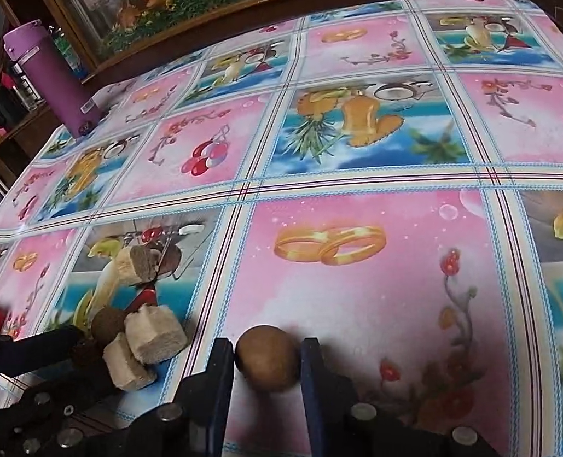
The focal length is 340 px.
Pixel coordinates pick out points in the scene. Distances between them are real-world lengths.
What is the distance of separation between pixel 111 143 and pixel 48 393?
1.046 ft

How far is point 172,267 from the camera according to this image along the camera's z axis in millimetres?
179

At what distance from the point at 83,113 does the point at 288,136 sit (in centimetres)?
38.4

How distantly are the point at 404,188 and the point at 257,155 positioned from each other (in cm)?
10.2

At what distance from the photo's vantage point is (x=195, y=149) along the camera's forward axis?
26.2 cm

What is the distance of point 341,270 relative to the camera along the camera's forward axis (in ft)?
0.476

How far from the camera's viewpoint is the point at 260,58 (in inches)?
14.34

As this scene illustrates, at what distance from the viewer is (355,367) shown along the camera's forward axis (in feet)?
0.376

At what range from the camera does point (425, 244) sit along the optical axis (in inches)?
5.52

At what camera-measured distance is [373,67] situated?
0.274 meters

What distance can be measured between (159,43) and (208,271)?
1.239m

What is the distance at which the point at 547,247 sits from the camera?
0.117 m

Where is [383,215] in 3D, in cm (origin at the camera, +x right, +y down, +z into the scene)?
(4.9, -0.7, 15.8)

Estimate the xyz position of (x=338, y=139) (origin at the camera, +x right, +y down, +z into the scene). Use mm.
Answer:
(37, -58, 211)

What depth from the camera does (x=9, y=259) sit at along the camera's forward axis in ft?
0.896

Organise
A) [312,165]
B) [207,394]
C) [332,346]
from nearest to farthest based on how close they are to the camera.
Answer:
[207,394], [332,346], [312,165]

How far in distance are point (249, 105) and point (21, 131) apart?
1612mm

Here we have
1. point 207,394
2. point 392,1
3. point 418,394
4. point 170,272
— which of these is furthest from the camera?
point 392,1

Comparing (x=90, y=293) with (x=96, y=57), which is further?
(x=96, y=57)

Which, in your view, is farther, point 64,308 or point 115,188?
point 115,188

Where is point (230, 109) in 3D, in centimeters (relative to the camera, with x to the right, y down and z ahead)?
(-4.5, -10.9, 29.1)

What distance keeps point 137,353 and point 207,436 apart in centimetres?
7.3
